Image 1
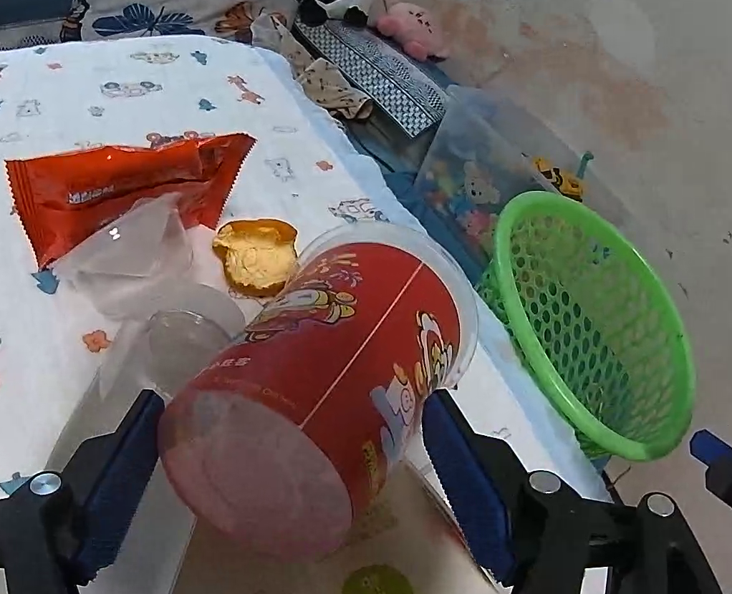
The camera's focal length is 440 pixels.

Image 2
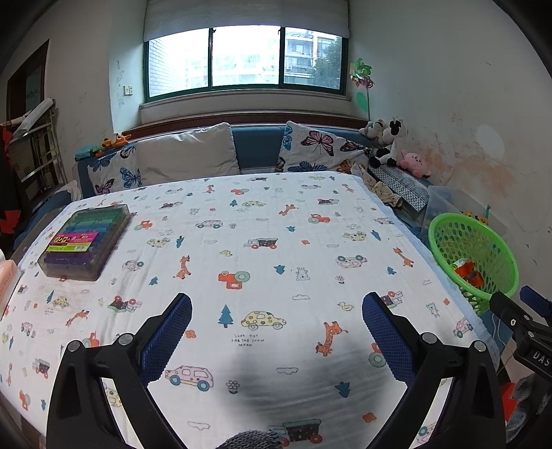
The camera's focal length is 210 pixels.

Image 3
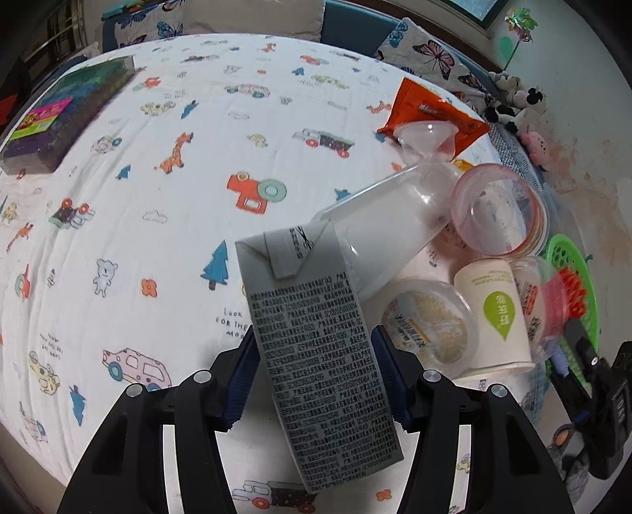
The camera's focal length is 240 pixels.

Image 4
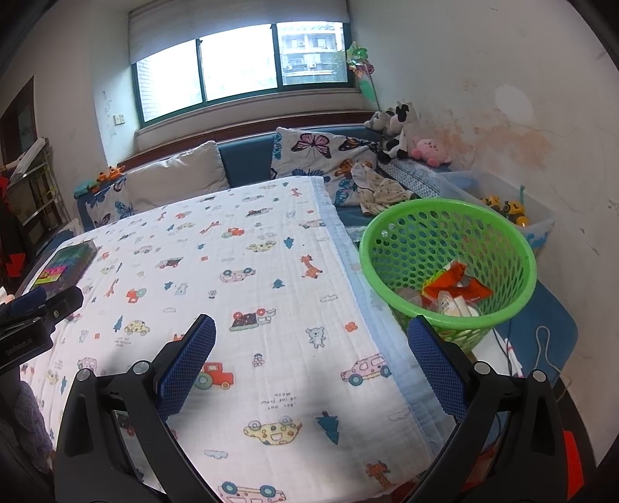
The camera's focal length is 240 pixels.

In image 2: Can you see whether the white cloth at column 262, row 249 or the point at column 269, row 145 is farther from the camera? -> The point at column 269, row 145.
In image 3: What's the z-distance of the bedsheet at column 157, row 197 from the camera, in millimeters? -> Approximately 151 millimeters.
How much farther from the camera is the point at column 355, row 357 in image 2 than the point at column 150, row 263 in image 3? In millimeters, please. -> 63 millimeters.
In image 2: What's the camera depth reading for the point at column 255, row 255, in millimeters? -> Approximately 335 millimeters.
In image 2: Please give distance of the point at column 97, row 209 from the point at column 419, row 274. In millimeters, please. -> Approximately 696 millimeters.
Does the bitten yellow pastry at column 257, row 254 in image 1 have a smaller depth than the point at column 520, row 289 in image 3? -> No.
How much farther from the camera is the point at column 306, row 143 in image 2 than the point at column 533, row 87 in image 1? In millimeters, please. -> 217 millimeters.
